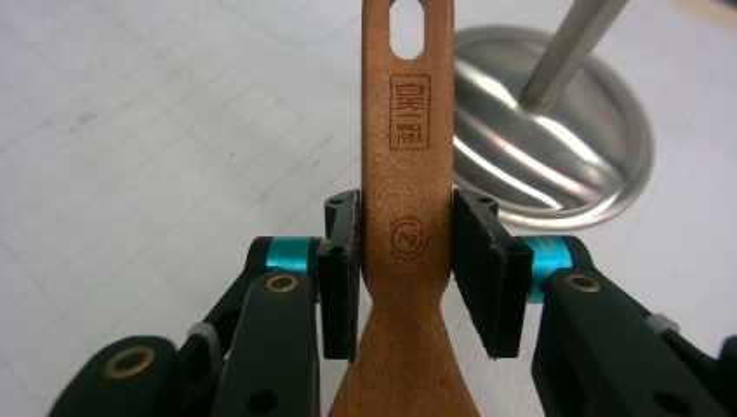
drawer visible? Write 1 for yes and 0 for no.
0
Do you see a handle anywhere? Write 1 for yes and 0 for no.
1
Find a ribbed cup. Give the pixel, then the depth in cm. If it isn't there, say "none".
none
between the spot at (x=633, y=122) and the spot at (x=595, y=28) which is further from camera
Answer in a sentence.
Out of the spot at (x=633, y=122) and the spot at (x=595, y=28), the one further from the camera is the spot at (x=633, y=122).
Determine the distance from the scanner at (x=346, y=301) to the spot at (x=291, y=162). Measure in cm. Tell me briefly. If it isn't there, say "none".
none
